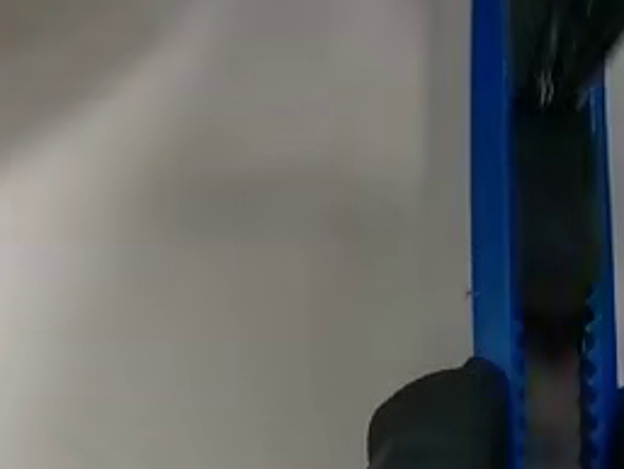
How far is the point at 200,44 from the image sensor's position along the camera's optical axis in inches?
4.96

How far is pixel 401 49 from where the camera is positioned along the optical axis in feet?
0.401

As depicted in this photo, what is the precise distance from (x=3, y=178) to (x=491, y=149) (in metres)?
0.058

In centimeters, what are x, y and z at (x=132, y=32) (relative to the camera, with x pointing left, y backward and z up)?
(2.1, -12.7, 2.4)

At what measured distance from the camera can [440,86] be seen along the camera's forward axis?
120 millimetres

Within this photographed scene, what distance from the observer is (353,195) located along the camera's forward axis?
0.117 metres

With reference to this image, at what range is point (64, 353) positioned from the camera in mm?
115

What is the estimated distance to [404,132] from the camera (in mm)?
118

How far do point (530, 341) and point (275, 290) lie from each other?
3.3 cm

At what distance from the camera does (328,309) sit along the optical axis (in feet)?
0.369

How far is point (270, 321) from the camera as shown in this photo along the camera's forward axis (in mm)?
113

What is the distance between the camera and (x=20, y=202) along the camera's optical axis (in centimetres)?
12.1

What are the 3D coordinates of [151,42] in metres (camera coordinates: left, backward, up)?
(0.019, -0.126, 0.023)

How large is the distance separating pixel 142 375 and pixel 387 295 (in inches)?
1.17

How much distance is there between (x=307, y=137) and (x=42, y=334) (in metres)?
0.038

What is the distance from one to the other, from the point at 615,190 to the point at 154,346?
0.057m

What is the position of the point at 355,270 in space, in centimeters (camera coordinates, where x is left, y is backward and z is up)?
(-0.5, -11.3, -0.4)
